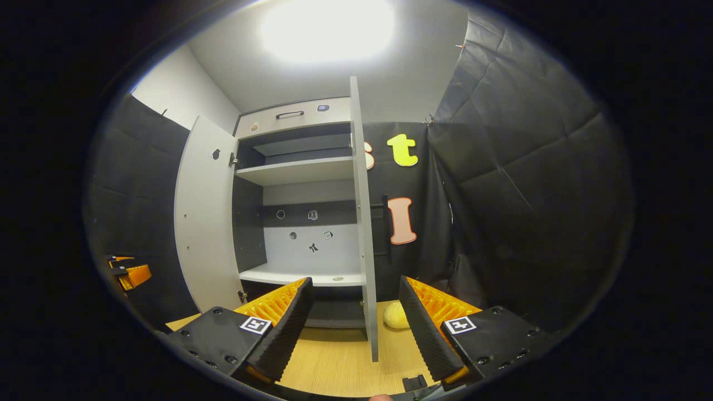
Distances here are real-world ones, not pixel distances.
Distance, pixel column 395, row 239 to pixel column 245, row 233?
roughly 81.9 cm
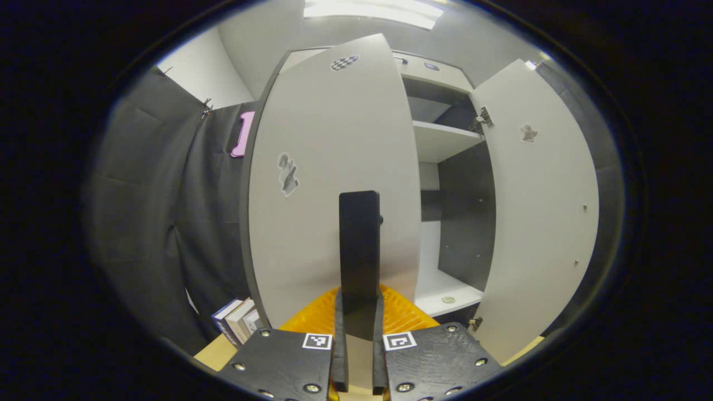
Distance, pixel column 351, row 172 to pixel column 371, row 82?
roughly 13.9 cm
